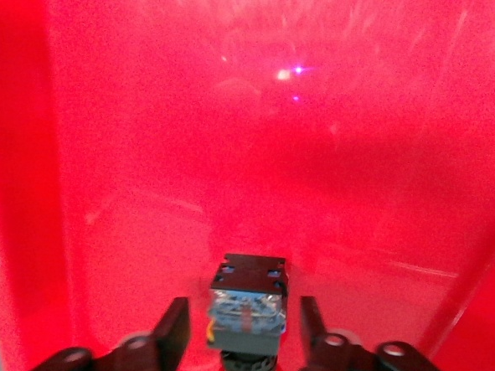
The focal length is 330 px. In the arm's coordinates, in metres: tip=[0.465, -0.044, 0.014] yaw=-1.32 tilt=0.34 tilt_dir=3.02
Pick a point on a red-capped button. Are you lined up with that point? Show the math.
Red-capped button: pixel (248, 310)
Spot straight below the gripper: (245, 327)
Gap right in the picture ~ 0.006 m
Gap up in the picture ~ 0.027 m
Picture right, in the arm's axes = (cos(yaw), sin(yaw)) = (cos(-1.32), sin(-1.32)) = (0.248, -0.969)
Picture up, in the arm's axes = (-sin(yaw), cos(yaw)) = (0.969, 0.248)
Move = gap right * picture right + gap up * picture up = 0.006 * (0.248, -0.969) + 0.027 * (0.969, 0.248) = (0.028, 0.001) m
Target = tip + move = (0.465, -0.044) + (0.028, 0.001) = (0.493, -0.043) m
Length of the move = sqrt(0.028**2 + 0.001**2) = 0.028 m
Lined up (within 0.02 m)? 0.028 >= 0.02, so no
